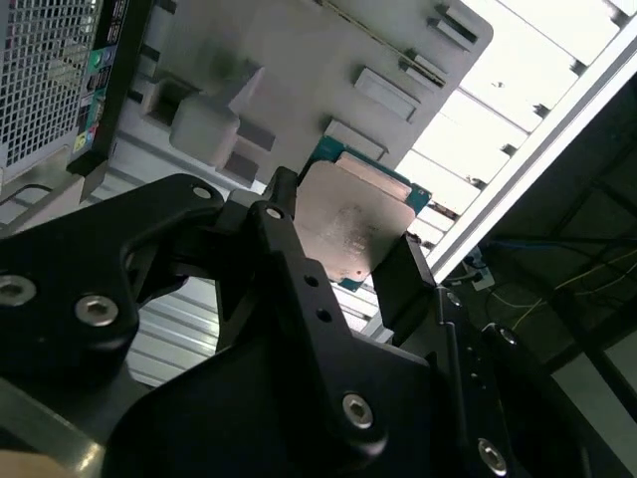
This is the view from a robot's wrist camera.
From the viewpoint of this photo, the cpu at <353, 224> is 14.3 cm away.
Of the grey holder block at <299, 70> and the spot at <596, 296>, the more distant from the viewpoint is the spot at <596, 296>.
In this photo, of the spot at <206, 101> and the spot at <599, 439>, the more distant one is the spot at <206, 101>.
